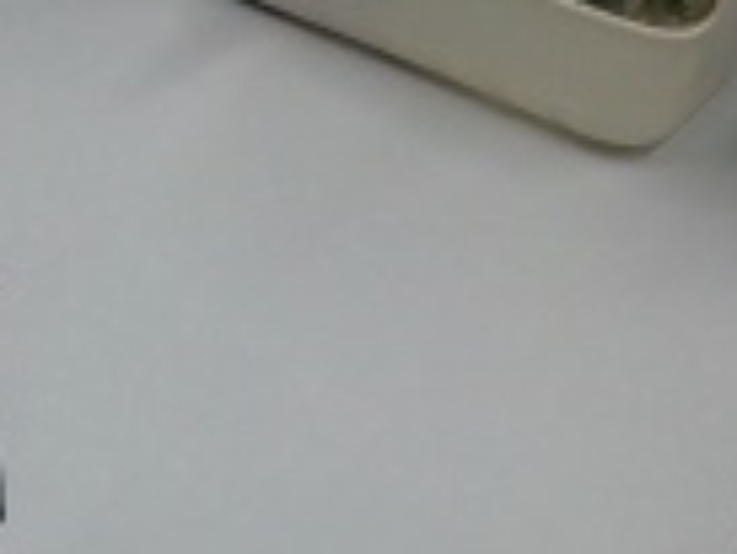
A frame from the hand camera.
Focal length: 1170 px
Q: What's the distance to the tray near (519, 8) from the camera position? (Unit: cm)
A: 42 cm
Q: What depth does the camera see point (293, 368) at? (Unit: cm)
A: 31 cm
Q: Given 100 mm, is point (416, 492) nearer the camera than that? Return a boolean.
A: false
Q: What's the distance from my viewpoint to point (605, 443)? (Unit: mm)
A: 309 mm
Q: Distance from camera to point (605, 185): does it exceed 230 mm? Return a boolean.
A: true
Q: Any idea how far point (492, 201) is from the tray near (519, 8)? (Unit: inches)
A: 3 in
